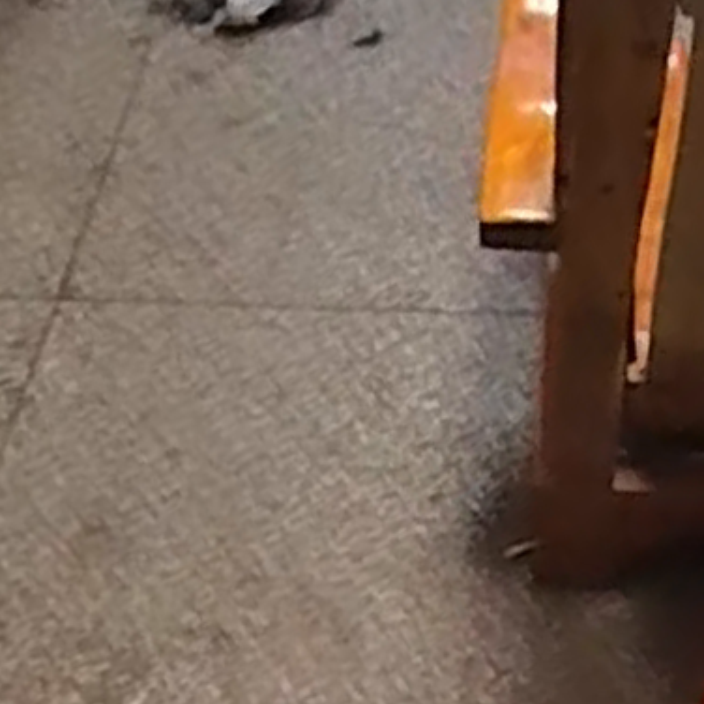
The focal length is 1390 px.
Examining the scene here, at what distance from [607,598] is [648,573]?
7.0cm

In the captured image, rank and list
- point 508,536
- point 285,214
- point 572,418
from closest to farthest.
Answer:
point 572,418, point 508,536, point 285,214

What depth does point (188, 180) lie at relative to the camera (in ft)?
6.646

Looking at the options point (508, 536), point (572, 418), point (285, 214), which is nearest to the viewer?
point (572, 418)

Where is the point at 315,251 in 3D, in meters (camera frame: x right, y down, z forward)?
(-0.047, -0.136, 1.914)

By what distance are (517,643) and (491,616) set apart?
42 millimetres

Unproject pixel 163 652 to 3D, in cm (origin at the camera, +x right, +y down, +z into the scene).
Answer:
(-19.5, 31.6, 149.8)

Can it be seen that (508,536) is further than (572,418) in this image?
Yes

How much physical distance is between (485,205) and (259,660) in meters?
0.570

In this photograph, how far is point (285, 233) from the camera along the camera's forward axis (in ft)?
6.374

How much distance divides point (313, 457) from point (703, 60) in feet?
2.814

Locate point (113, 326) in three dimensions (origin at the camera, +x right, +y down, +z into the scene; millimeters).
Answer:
(-303, -32, 1847)

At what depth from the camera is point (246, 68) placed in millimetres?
2250

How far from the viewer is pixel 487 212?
1.197 meters

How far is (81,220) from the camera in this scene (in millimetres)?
1997

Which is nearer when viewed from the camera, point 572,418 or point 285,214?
point 572,418

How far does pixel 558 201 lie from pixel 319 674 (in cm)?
58.8

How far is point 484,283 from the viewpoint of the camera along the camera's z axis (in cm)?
182.8

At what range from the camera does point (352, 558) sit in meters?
1.561

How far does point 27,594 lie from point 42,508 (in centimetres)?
12.4

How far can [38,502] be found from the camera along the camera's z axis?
166.5 cm

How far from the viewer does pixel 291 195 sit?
1.995 m
